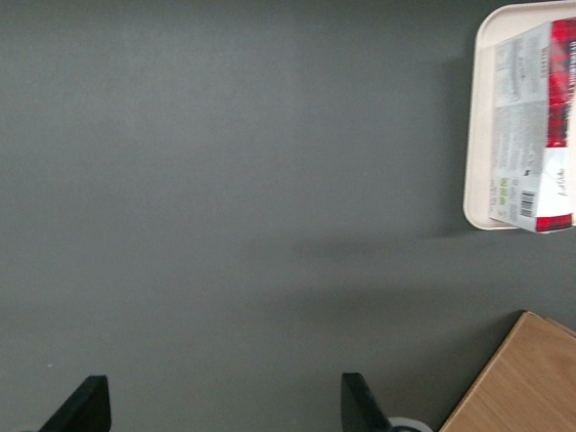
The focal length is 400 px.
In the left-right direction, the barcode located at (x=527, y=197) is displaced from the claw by 13 inches right.
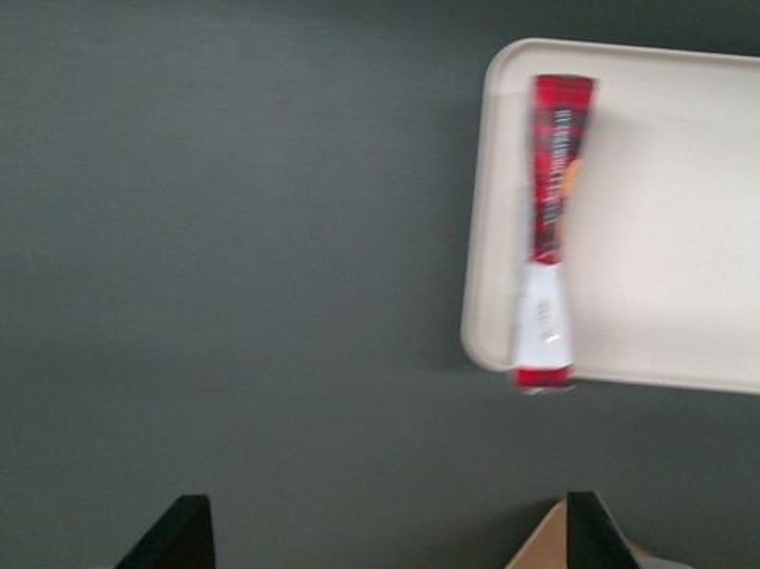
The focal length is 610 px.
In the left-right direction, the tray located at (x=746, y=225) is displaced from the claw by 11 inches right.
